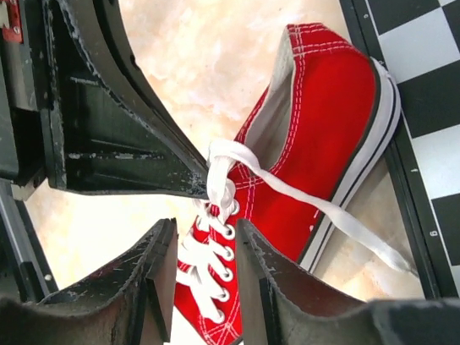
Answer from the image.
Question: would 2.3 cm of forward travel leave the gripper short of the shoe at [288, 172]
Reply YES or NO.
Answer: YES

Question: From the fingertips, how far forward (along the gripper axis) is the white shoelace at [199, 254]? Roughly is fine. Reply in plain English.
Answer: The approach-axis offset between the TCP and the white shoelace at [199, 254] is 0.03 m.

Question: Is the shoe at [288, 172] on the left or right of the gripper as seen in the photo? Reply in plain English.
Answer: To line up with the shoe at [288, 172], the gripper must shift right.

